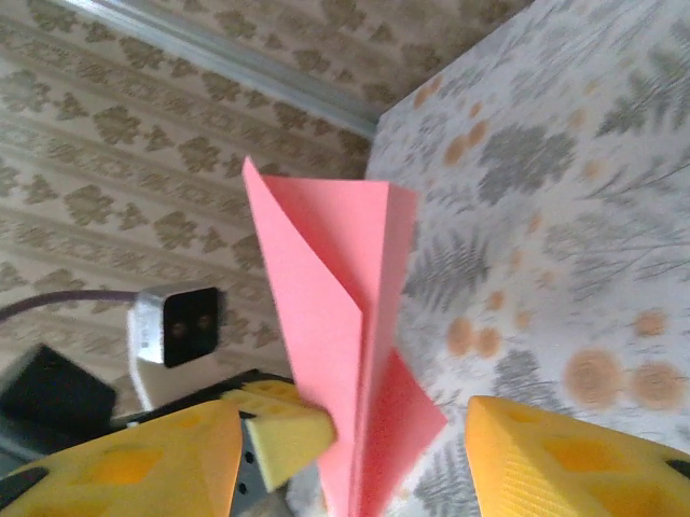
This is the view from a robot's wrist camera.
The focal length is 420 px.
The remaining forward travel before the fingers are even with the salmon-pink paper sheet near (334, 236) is 0.111 m.
